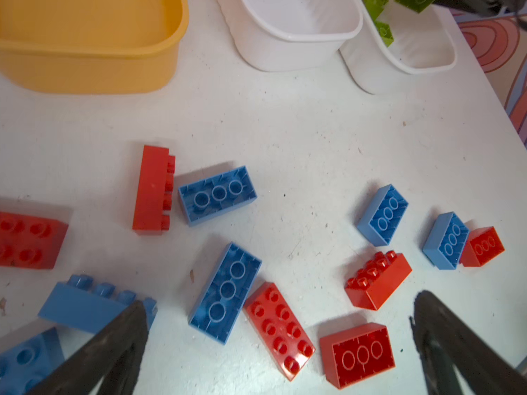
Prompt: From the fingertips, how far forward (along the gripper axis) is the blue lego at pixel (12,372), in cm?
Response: 1.6 cm

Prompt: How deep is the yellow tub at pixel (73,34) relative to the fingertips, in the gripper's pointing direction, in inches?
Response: 8.0 in

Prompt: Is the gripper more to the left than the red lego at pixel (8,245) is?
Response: No

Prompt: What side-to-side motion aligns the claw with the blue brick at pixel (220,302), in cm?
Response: 3.0 cm to the left

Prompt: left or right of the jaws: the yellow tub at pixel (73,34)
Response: Left

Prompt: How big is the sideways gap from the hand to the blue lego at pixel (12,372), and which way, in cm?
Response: 14.4 cm to the left

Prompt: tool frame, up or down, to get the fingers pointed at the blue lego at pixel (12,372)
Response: Down

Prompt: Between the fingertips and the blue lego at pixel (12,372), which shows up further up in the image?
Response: The fingertips

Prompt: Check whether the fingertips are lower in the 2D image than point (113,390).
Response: No

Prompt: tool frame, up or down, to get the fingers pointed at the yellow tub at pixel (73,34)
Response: Up

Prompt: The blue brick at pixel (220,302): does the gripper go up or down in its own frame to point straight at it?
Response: Down

